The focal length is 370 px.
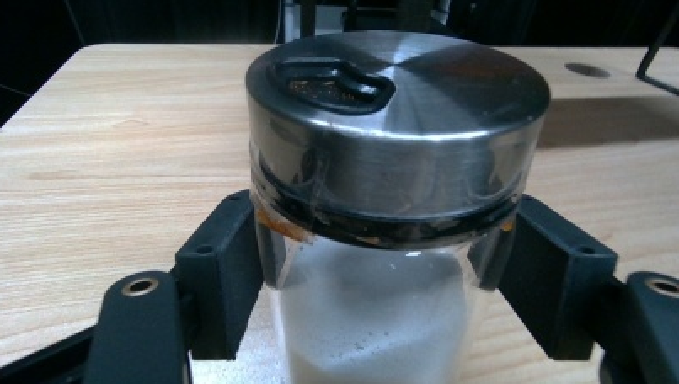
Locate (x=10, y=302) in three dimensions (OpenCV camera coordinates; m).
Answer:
(-0.148, 0.050, 0.163)

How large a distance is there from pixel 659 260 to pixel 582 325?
7.80 inches

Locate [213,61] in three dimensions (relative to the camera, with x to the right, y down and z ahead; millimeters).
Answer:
(-145, -150, 418)

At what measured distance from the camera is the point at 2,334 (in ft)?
0.494

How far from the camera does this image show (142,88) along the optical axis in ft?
1.139

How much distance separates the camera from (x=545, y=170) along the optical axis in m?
0.282

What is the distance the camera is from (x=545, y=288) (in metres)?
0.076

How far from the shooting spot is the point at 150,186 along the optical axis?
23.3 cm

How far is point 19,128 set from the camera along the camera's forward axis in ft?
0.916

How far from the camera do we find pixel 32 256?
0.183m

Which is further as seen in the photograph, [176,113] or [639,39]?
[639,39]

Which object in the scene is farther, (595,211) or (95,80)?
(95,80)

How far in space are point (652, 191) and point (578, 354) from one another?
26.9cm

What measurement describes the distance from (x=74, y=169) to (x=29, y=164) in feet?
0.104

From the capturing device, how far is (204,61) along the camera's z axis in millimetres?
416

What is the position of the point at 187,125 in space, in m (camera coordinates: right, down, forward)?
(-0.124, -0.054, 0.298)

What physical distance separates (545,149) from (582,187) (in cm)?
5.7

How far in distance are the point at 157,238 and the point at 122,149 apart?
0.104 metres

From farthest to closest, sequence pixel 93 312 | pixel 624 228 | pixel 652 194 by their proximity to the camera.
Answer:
pixel 652 194
pixel 624 228
pixel 93 312

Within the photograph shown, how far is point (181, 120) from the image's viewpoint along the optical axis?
0.304 m

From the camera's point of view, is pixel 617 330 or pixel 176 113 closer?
pixel 617 330

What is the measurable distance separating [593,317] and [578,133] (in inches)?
13.01

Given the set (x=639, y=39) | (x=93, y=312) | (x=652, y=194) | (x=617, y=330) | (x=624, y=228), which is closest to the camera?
(x=617, y=330)
